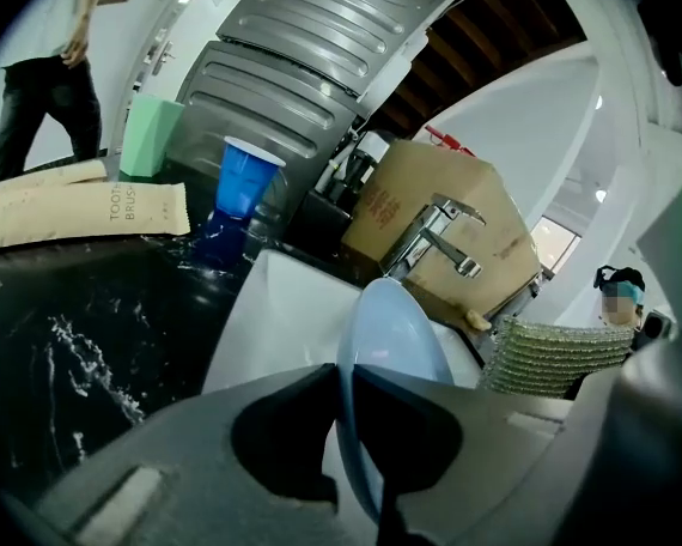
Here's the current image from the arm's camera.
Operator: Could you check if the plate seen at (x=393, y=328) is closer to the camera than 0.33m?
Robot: yes
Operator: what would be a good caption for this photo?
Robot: gripper holding a plate over a sink
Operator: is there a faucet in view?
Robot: yes, there's a metal faucet over the sink.
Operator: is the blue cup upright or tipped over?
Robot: upright
